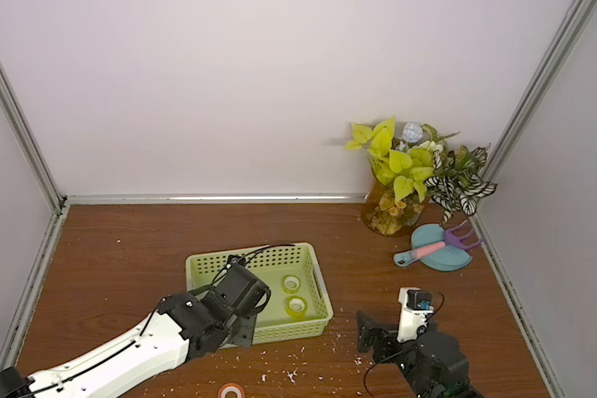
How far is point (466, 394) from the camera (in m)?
0.659
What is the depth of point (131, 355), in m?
0.503
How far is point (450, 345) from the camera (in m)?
0.638
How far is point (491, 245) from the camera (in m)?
1.191
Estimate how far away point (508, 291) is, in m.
1.097
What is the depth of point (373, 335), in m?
0.760
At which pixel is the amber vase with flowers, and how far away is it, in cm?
(390, 215), 109.9 cm
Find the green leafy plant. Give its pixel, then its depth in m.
(449, 179), 0.910 m
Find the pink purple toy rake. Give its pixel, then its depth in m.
(450, 240), 1.133 m
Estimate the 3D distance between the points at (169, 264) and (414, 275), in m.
0.606
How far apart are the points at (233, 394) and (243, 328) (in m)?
0.218
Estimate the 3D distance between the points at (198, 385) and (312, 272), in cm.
35.1
